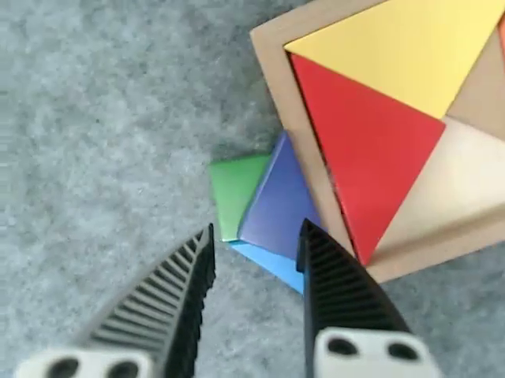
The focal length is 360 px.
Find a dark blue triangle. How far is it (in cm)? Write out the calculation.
Location: (281, 205)
Edges: (259, 184), (315, 209)
Size in the image = sqrt((315 - 259)^2 + (209 - 184)^2) = 61 px
Real size: about 2.6 cm
Distance = focal length * real size / size in the image = 360 * 2.6 / 61 = 15.3 cm
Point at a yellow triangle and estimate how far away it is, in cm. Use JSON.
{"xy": [413, 50], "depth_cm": 13.2}
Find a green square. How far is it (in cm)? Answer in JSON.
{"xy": [235, 177], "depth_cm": 15.0}
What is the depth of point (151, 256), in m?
0.177
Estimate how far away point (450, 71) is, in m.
0.133
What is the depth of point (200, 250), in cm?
11.3
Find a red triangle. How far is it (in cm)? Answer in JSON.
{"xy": [377, 141], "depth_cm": 14.3}
